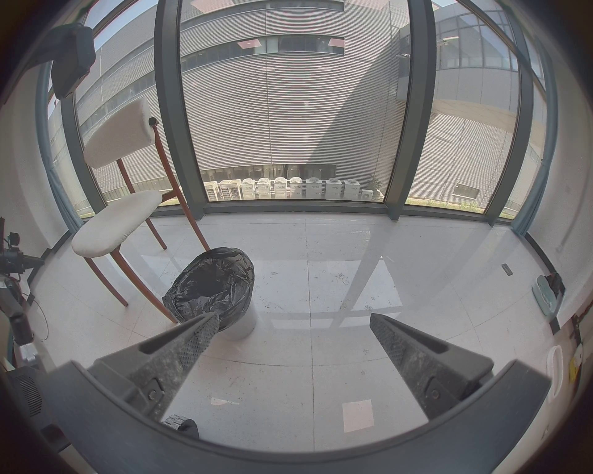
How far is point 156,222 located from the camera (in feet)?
3.49

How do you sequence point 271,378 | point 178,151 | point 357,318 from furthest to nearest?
point 178,151 > point 357,318 > point 271,378

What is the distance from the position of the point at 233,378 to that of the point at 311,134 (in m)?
1.25

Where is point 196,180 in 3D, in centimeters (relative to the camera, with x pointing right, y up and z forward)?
(-71.5, 41.6, 100.6)

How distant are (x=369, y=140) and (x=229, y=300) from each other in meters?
1.16

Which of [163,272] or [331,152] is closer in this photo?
[163,272]

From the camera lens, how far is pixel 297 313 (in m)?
0.59

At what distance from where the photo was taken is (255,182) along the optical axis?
1110 mm

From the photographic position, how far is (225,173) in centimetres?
105.9

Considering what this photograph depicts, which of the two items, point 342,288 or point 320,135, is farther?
point 320,135

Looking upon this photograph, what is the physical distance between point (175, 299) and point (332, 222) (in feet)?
2.95

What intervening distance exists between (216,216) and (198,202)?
17.9cm

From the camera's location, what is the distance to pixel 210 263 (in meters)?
0.46

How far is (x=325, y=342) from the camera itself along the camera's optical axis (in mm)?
494

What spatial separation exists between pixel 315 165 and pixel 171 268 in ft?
3.60

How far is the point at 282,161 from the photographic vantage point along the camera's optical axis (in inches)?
39.94

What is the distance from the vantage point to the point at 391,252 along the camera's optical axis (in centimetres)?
78.7

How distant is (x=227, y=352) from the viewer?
18.32 inches

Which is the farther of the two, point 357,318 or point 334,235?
point 334,235

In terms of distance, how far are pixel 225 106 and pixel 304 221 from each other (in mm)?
884

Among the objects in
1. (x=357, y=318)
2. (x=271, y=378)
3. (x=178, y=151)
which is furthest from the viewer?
(x=178, y=151)

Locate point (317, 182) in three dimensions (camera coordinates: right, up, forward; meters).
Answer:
(0.161, 0.396, 1.108)

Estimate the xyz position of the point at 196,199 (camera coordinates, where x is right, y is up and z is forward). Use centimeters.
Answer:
(-72.1, 27.5, 103.6)
